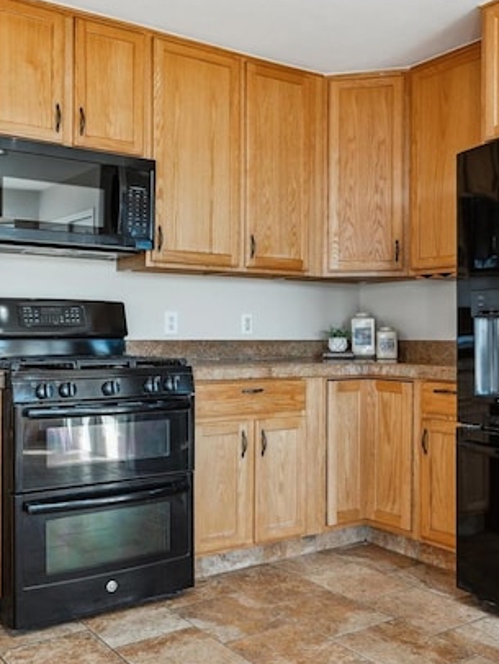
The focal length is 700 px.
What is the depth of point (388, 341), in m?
3.68
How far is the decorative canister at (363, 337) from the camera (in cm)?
375.4
